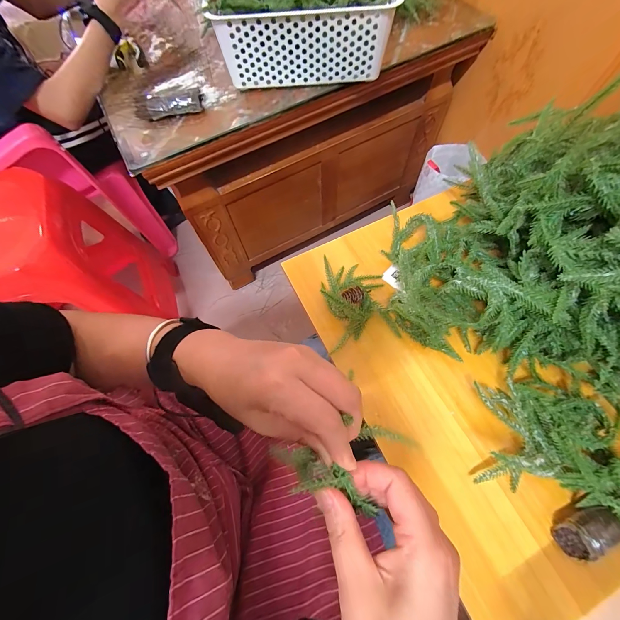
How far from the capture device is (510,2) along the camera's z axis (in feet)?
1.930

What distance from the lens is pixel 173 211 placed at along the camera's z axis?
1104mm

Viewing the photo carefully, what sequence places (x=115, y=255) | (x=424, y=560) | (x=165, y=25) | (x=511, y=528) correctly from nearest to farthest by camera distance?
1. (x=424, y=560)
2. (x=511, y=528)
3. (x=165, y=25)
4. (x=115, y=255)

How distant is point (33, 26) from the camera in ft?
3.910

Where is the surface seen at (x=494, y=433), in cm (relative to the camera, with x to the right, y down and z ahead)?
(21.0, 14.1, 34.5)

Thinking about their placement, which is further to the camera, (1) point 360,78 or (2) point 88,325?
(1) point 360,78

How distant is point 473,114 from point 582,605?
0.935m

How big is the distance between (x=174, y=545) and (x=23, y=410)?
12.0 cm

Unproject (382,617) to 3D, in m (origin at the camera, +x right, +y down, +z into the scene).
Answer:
(0.035, 0.148, 0.146)

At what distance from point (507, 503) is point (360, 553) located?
24.5 cm

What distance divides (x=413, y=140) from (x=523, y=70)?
0.275 meters

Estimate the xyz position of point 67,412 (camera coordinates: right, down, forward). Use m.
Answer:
(-0.160, 0.067, 0.196)

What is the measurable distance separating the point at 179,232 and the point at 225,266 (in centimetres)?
42.2

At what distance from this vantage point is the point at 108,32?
0.567 m

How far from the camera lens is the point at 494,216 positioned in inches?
13.95

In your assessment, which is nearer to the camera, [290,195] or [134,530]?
[134,530]

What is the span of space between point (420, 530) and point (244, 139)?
60.5 centimetres

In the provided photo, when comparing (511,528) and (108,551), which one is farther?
(511,528)

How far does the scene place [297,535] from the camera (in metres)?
0.354

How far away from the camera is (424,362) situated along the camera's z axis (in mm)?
378

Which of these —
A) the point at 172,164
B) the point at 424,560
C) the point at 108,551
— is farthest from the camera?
the point at 172,164

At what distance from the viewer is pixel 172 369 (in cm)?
22.8

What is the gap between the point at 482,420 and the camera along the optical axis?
351mm
